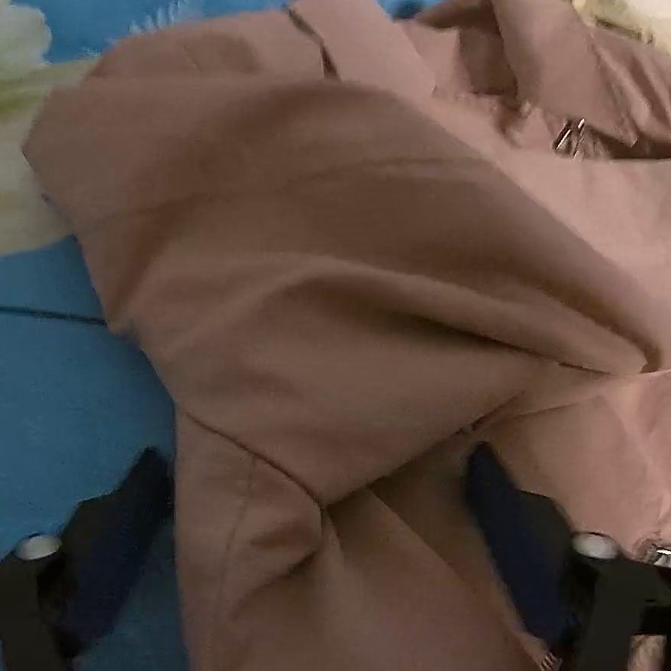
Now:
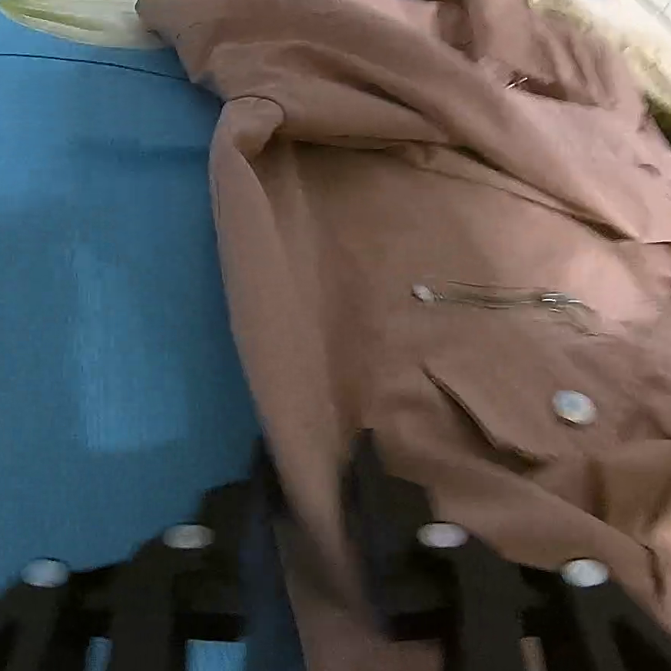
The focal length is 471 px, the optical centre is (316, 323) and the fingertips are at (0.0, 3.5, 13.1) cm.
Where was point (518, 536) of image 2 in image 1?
out of view
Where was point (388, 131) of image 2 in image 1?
[470, 419]
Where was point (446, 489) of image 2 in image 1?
out of view
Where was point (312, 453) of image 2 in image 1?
out of view
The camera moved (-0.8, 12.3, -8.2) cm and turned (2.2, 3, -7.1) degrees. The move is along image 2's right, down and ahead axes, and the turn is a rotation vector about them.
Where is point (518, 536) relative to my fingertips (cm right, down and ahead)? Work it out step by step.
Same point in image 1: out of view, so can't triangulate
Depth by eye ≈ 11.2 cm
Right of the camera ≈ 5.6 cm
Down from the camera ≈ 5.9 cm
From the fingertips = (right, down, depth) - fingertips = (5.6, 5.9, 11.2) - (0.0, 3.5, 13.1) = (5.6, 2.4, -1.9) cm
Between the fingers? no
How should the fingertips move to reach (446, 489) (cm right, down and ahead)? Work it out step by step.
Same point in image 1: out of view, so can't triangulate
Depth by eye ≈ 12.3 cm
Right of the camera ≈ 3.7 cm
Down from the camera ≈ 4.7 cm
From the fingertips = (right, down, depth) - fingertips = (3.7, 4.7, 12.3) - (0.0, 3.5, 13.1) = (3.7, 1.2, -0.8) cm
Between the fingers? maybe
